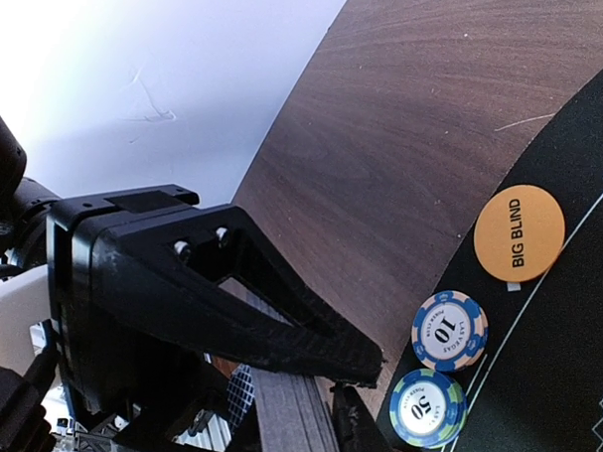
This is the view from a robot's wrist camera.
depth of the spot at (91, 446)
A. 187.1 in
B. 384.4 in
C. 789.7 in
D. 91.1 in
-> D. 91.1 in
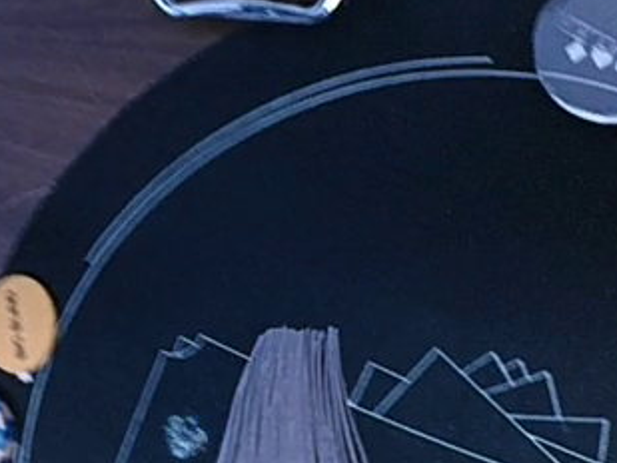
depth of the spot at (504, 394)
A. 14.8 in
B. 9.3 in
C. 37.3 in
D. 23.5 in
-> B. 9.3 in
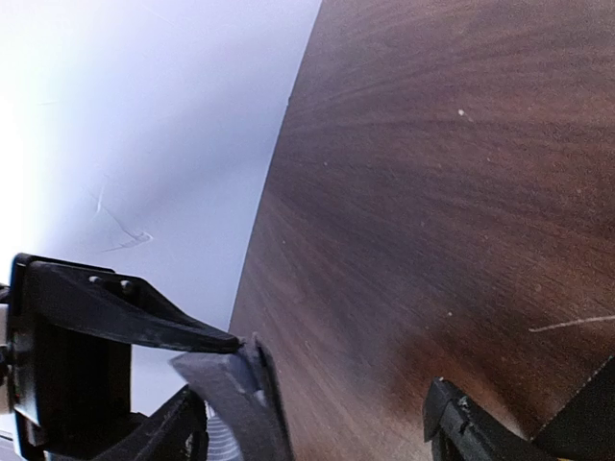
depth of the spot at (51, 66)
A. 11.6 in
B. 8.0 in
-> A. 11.6 in
